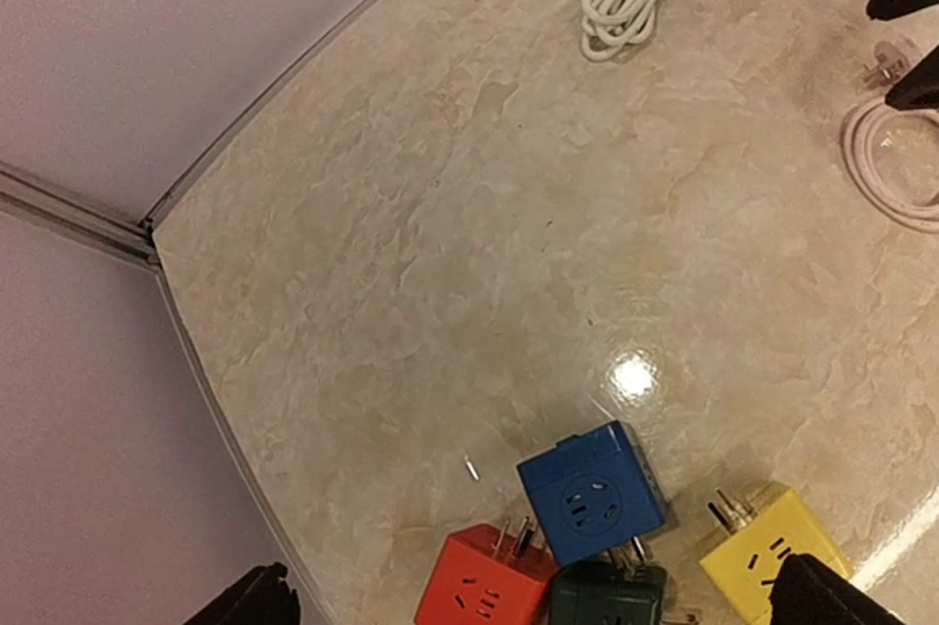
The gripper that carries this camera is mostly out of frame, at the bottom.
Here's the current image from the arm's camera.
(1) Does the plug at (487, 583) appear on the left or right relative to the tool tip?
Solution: Left!
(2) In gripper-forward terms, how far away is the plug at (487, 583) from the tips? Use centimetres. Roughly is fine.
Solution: About 13 centimetres, forward only.
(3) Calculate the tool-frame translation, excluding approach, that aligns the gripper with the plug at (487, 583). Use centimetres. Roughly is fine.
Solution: Shift 2 centimetres to the left and 16 centimetres down.
